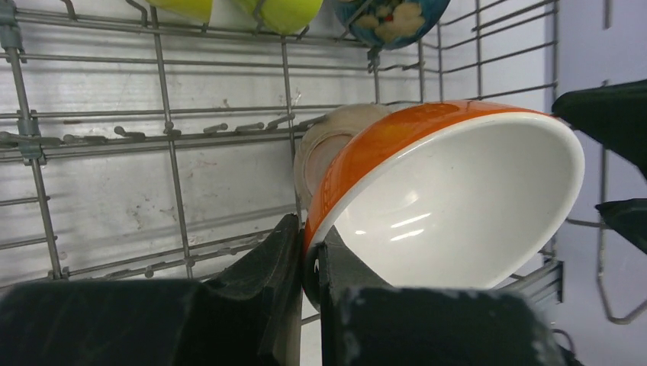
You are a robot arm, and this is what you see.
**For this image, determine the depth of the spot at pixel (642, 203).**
13.0 centimetres

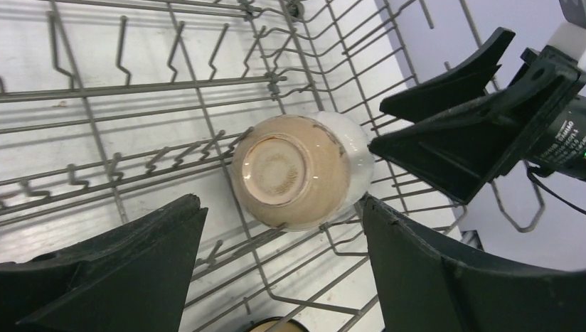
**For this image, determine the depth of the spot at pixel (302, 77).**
49.4 centimetres

